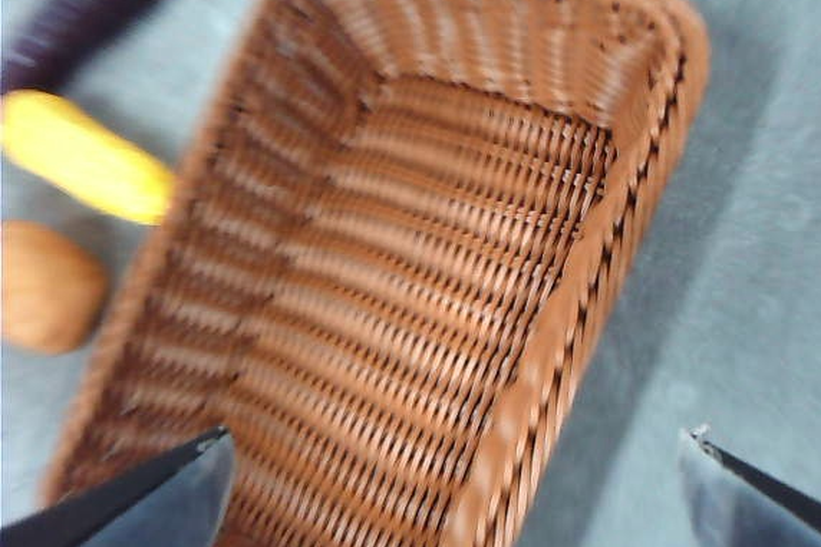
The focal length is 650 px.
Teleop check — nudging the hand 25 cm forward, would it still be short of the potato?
no
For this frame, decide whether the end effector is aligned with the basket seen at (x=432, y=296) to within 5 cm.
yes
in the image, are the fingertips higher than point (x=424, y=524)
yes
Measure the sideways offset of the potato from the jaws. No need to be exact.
21 cm left
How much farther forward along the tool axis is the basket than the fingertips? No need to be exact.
roughly 15 cm
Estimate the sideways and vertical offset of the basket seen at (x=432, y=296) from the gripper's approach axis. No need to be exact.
2 cm left, 2 cm down
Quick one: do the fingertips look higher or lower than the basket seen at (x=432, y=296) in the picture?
lower
